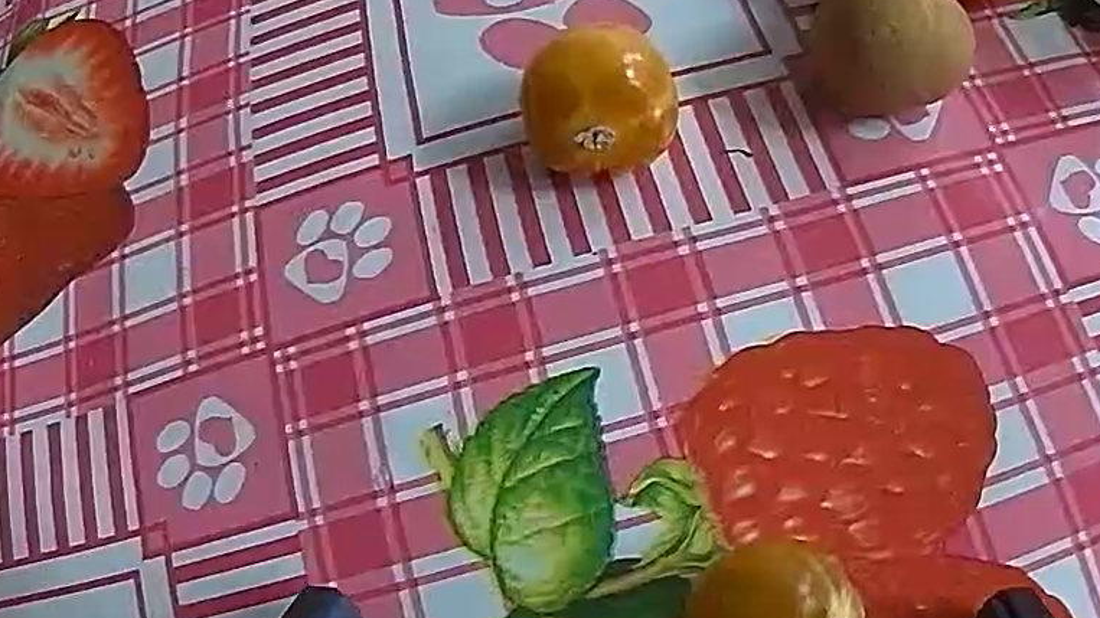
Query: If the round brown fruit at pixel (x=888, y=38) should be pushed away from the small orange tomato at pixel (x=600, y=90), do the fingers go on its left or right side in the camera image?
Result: left
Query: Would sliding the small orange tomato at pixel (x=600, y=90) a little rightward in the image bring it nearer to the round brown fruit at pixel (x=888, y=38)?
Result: yes
